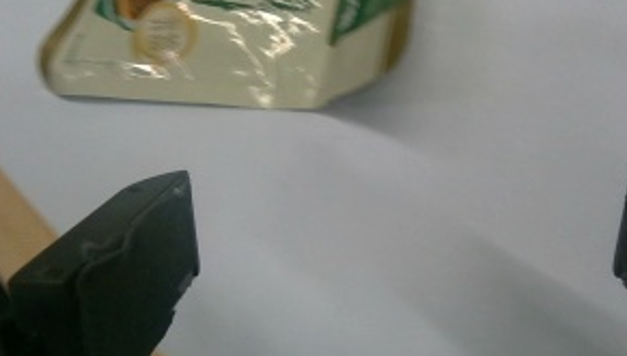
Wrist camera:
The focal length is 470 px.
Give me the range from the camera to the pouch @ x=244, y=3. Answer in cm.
That's 19.8 centimetres.
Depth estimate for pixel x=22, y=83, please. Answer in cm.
Looks like 23.7 centimetres.
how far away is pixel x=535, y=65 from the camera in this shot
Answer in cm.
Somewhere near 15.7 centimetres.
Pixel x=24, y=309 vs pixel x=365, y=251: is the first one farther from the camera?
nope
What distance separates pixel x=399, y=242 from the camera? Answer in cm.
Pixel x=399, y=242 sits about 14.9 centimetres away.
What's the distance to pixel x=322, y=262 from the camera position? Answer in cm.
I'd say 15.5 centimetres.
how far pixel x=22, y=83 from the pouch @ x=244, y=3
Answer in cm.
roughly 11.9 centimetres
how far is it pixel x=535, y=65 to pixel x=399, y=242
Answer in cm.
About 7.9 centimetres apart.
